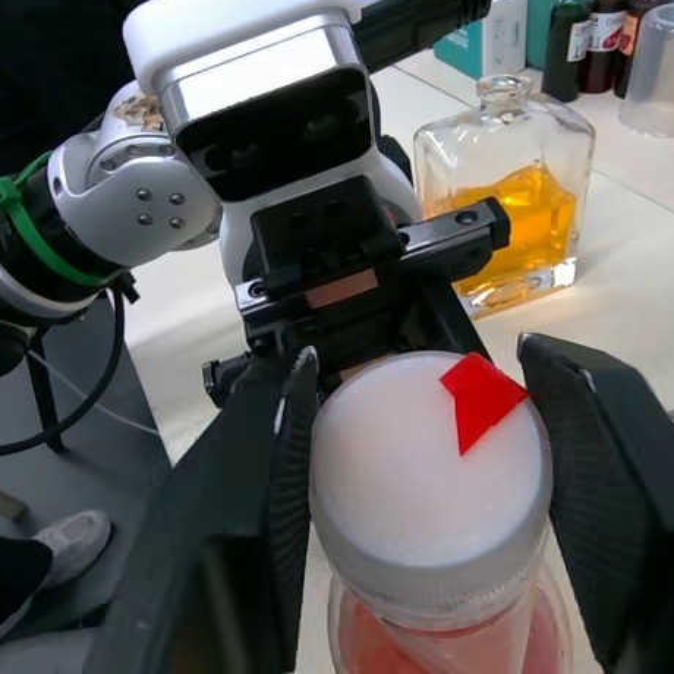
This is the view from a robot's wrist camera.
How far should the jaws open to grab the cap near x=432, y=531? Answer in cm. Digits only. 3.4
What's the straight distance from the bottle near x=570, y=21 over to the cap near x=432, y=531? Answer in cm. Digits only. 56.2
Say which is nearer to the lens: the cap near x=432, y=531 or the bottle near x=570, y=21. cap
